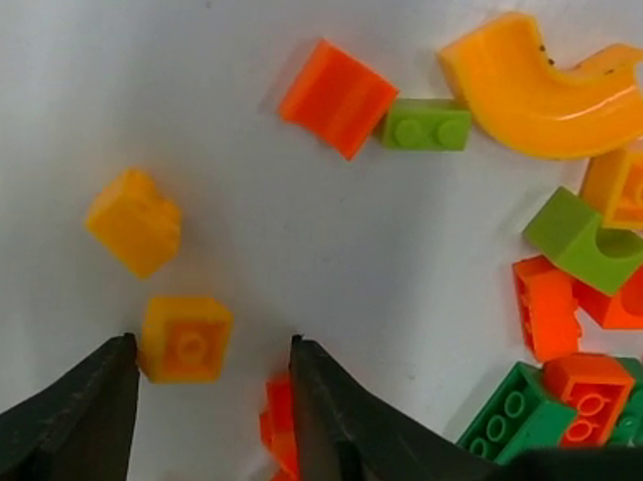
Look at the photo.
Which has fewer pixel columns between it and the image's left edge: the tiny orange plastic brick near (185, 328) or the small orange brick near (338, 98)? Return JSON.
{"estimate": "the tiny orange plastic brick"}
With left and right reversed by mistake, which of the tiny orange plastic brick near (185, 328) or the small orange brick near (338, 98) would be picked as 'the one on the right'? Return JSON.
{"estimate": "the tiny orange plastic brick"}
